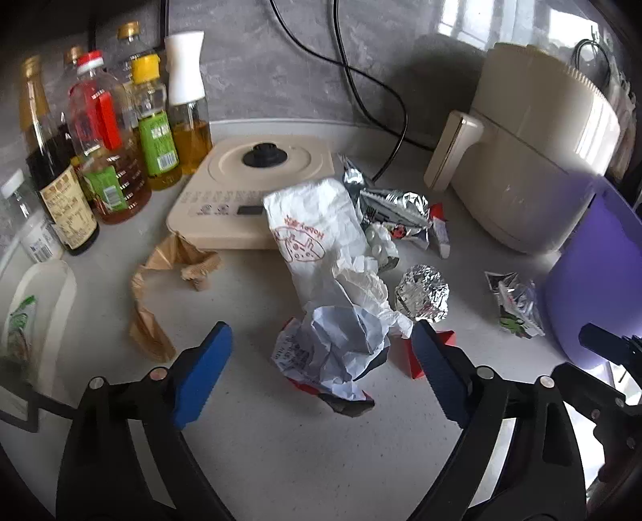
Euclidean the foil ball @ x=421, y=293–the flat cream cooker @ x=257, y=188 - 18.4 cm.
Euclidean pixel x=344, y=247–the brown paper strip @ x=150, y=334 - 16.9 cm.
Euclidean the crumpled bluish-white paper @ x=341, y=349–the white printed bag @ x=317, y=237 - 9.9 cm.
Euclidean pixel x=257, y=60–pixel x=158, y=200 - 23.9 cm.
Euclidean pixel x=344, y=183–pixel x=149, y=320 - 19.2 cm.
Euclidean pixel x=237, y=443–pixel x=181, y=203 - 21.7 cm.
